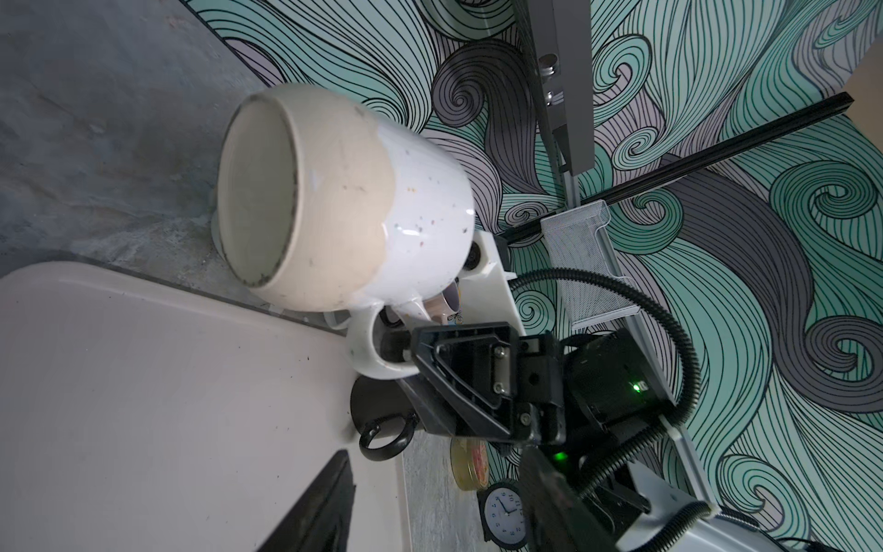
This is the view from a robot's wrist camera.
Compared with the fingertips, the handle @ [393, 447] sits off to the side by 4.1 cm left.
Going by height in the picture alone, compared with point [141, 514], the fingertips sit higher.
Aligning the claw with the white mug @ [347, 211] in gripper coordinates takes 2.8 cm left and 6.2 cm up.
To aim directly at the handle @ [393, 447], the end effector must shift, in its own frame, down.
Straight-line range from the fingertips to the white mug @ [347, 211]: 7.9 cm.
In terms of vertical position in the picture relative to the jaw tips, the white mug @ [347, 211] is further up.
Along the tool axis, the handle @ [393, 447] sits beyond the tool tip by 15.9 cm.
